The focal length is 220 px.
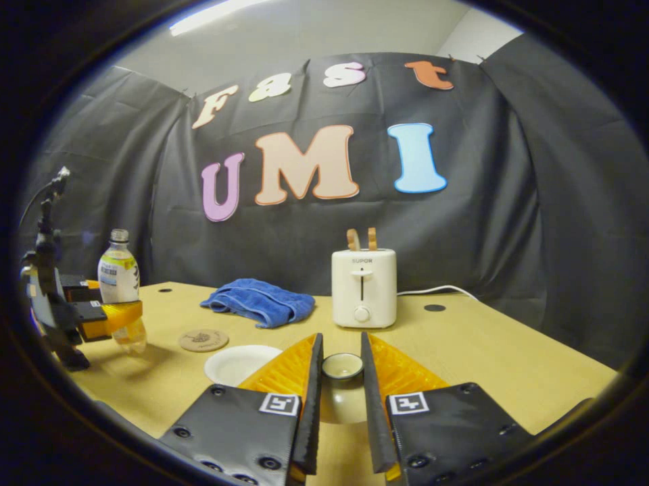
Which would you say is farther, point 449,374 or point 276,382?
point 449,374

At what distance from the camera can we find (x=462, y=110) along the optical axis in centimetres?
57.1

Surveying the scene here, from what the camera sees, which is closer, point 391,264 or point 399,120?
point 391,264

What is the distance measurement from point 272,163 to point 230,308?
0.596m

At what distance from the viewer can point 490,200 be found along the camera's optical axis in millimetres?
558

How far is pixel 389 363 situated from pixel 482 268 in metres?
0.684

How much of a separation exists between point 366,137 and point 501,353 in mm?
799

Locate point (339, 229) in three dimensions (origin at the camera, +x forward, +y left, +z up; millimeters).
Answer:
(735, -50, 54)

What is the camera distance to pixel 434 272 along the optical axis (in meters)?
0.627

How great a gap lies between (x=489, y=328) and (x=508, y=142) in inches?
30.15

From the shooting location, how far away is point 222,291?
0.532 meters

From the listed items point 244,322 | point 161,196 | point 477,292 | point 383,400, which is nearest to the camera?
point 383,400

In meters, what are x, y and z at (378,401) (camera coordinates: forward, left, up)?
(0.061, -0.020, -0.070)

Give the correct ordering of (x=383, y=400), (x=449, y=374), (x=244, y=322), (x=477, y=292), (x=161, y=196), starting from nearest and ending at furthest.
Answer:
(x=383, y=400) < (x=449, y=374) < (x=244, y=322) < (x=477, y=292) < (x=161, y=196)

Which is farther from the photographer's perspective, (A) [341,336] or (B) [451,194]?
(B) [451,194]

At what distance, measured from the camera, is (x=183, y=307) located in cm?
49.3

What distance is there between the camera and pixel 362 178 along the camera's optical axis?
27.56 inches

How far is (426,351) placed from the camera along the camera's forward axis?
0.909 ft

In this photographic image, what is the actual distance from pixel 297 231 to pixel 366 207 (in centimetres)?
26.5

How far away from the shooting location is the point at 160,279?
0.823m

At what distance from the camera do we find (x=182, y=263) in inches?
33.46

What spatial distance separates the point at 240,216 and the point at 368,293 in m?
0.651

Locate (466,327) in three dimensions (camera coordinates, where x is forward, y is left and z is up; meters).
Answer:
(0.340, -0.285, -0.195)
